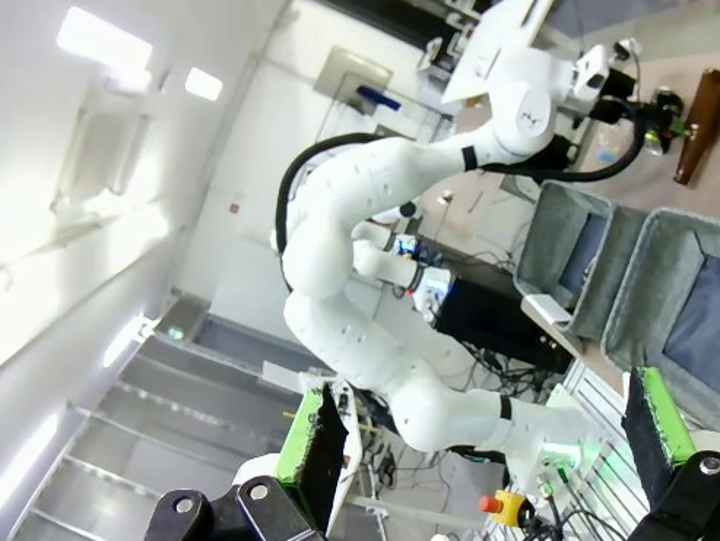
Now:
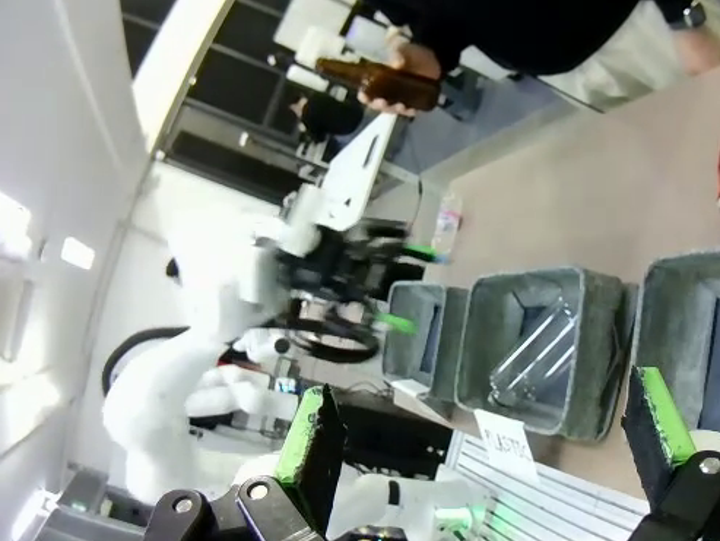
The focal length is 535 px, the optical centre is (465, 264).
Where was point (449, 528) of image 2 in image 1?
[554, 464]
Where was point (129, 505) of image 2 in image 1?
[228, 333]
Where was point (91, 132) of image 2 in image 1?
out of view
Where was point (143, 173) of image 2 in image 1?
[282, 6]
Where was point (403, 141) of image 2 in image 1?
[562, 2]
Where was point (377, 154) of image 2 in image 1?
[538, 15]
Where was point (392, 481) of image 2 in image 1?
[504, 398]
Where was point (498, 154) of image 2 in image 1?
[665, 35]
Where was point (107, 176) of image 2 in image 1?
[241, 9]
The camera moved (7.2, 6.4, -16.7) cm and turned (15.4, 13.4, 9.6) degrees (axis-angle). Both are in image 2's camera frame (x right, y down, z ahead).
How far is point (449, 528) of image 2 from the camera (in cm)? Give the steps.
In image 1: (554, 464)
Lens distortion: too large to triangulate
Depth ~ 102.7 cm
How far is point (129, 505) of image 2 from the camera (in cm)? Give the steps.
In image 1: (228, 333)
Lens distortion: too large to triangulate
Depth ~ 388.9 cm
